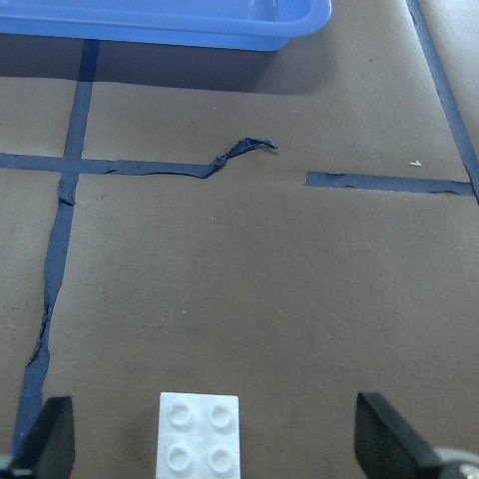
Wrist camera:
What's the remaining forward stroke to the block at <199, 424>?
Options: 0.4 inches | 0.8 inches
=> 0.8 inches
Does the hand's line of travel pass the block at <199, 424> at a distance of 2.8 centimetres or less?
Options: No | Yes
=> Yes
